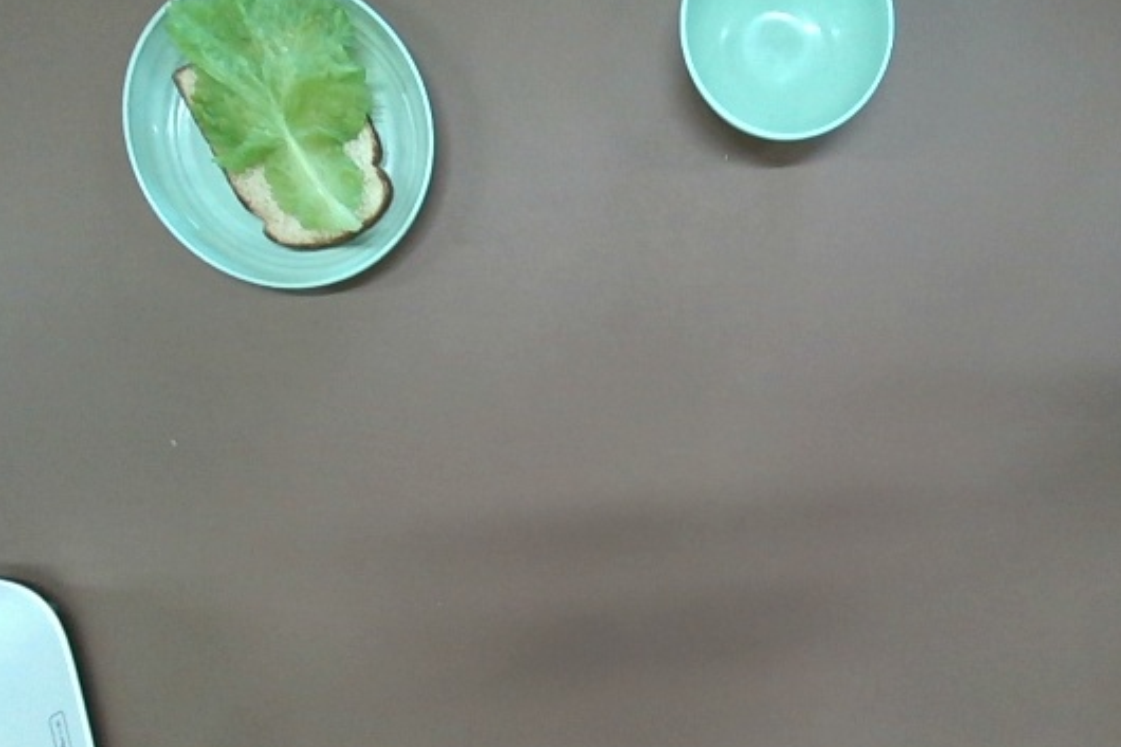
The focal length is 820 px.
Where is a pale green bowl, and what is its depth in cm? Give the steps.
Pixel: (789, 49)
Edges: (682, 53), (891, 53)
Span in the image = 891 − 682 = 209 px
True span ≈ 13.3 cm
Depth = focal length × true span / span in the image = 820 × 13.3 / 209 = 52.2 cm
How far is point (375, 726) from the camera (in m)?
0.643
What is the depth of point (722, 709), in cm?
65.2
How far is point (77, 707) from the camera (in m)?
0.609
